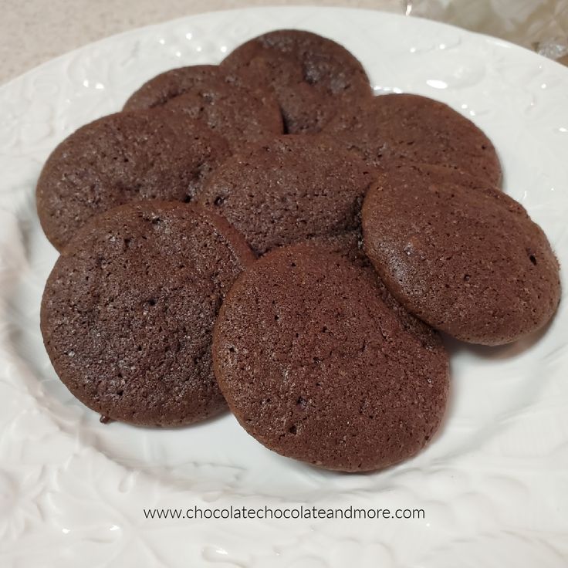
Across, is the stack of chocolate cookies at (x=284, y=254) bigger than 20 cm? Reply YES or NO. NO
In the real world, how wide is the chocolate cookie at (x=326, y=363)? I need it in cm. roughly 6.4 cm
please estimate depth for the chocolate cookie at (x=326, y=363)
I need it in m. Approximately 0.217 m.
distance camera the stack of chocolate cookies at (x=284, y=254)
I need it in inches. That's 9.1 in.
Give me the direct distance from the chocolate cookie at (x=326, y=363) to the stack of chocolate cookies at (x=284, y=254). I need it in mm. They're about 34 mm apart.
